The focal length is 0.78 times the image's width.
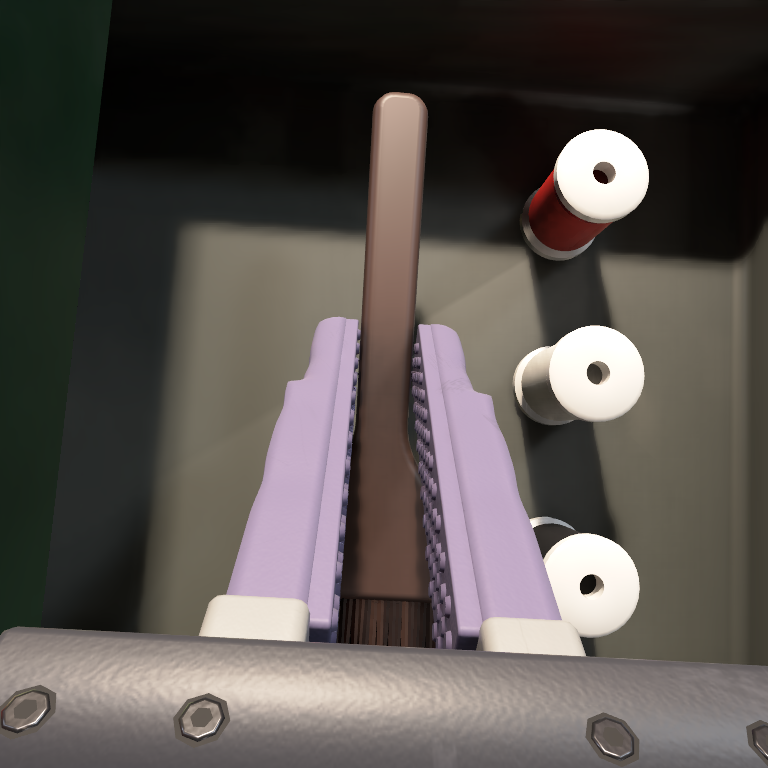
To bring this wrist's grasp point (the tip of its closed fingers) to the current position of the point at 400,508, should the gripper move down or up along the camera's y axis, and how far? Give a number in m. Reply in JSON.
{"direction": "down", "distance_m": 0.042}

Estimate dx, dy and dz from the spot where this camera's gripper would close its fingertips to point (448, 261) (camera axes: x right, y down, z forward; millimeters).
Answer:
(23, -35, 51)

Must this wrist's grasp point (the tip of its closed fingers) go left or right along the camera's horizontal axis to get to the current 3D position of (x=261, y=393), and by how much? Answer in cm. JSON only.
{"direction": "left", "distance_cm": 4.3}

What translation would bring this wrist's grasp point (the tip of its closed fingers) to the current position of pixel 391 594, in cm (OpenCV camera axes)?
(0.1, 6.4, -1.2)

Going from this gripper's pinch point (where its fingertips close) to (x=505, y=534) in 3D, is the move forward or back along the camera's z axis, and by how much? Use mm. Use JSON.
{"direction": "back", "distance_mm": 76}

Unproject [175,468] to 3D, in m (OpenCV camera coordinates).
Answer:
(-0.072, 0.029, 0.208)

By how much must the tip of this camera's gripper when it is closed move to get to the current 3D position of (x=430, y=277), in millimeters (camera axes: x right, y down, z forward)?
(16, -29, 50)

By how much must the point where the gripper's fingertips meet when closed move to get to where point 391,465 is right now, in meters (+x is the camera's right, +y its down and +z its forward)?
(0.001, 0.031, -0.009)

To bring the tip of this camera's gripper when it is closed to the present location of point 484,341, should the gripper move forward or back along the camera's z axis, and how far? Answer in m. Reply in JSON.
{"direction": "forward", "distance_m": 0.049}

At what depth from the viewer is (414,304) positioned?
0.166m

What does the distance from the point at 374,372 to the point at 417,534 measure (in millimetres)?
44

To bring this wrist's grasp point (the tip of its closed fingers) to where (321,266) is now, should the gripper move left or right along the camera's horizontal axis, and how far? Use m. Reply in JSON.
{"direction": "left", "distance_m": 0.023}

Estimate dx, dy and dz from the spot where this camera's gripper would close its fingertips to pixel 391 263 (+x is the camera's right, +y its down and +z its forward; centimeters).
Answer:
(0.1, -2.3, -0.3)

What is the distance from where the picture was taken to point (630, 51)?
0.660ft

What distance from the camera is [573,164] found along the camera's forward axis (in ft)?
0.587

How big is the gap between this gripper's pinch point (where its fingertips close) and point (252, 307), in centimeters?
6.8

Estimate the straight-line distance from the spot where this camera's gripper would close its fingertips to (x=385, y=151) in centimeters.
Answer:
5.5

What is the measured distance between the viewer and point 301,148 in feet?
0.722

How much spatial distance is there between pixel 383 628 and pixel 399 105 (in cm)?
14.2
